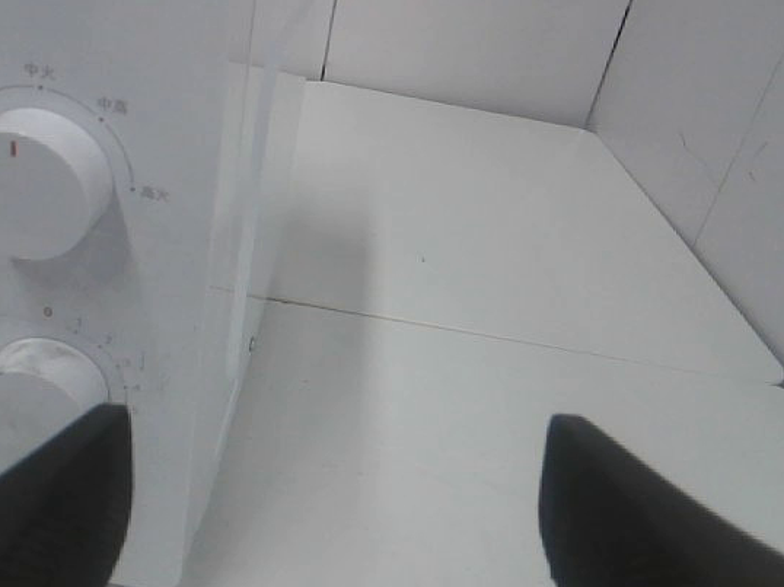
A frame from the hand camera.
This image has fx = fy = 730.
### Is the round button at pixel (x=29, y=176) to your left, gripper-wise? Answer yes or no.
yes

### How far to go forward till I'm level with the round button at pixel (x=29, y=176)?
7.7 cm

